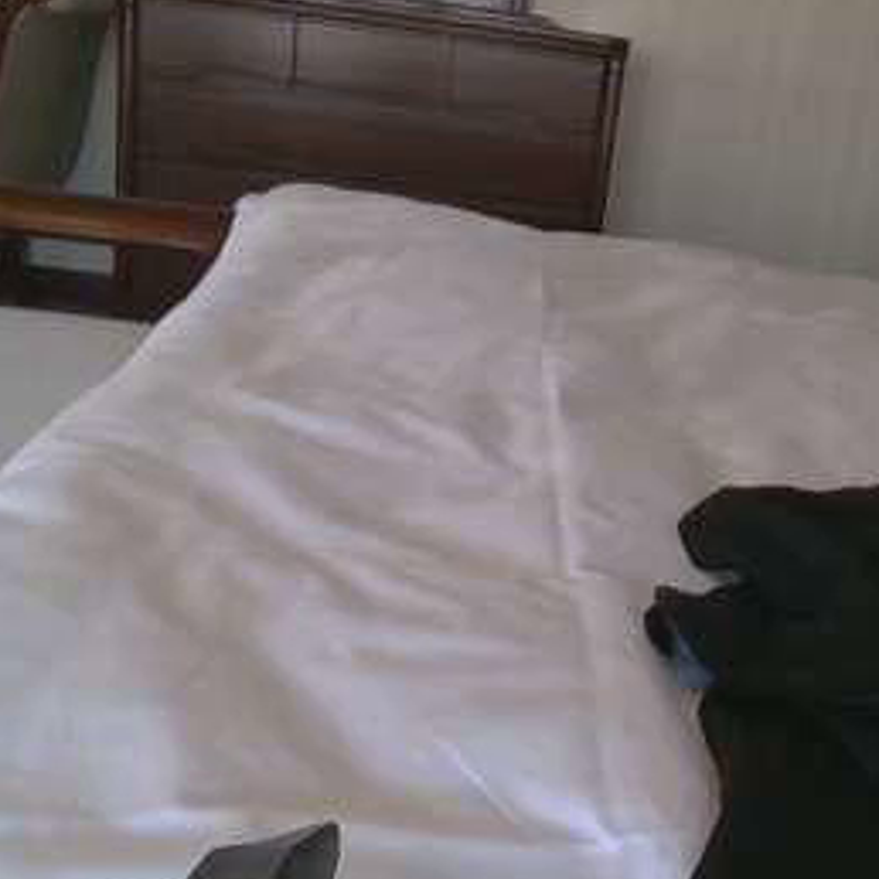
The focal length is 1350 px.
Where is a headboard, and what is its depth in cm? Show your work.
Pixel: (264, 83)
Edge pixels: (119, 79), (613, 134)
Size in pixels = √((613 − 119)² + (134 − 79)²) = 497 px
True size ≈ 113.9 cm
Depth = focal length × true size / size in pixels = 1350 × 113.9 / 497 = 309.4 cm
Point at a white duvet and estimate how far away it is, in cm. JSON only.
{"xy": [332, 560], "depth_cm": 60.2}
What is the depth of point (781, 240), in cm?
376.6
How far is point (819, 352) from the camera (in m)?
1.20
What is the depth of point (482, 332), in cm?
105.6
